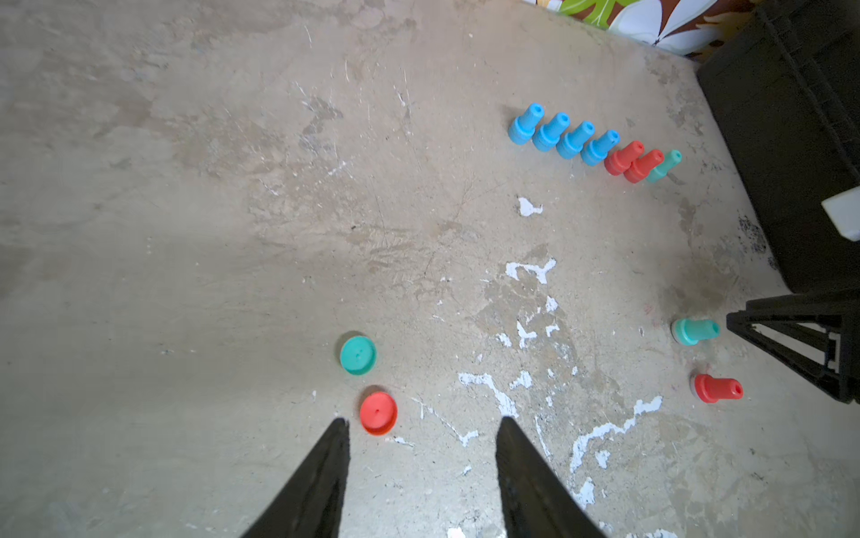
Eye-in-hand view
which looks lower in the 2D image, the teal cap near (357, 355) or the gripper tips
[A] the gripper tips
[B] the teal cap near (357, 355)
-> [A]
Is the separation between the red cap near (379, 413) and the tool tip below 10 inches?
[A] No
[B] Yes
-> [B]
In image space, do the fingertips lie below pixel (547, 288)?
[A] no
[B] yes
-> [B]
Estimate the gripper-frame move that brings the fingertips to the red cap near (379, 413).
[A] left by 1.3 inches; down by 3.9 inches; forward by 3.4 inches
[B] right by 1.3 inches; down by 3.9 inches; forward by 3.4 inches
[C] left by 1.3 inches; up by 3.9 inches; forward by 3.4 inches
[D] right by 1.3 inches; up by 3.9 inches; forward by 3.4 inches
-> [A]
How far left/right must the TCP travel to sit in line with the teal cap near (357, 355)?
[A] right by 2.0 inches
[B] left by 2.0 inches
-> [B]
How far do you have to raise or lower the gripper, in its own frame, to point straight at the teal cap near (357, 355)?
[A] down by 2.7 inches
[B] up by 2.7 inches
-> [A]
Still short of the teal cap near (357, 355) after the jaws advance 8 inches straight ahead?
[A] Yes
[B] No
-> [B]
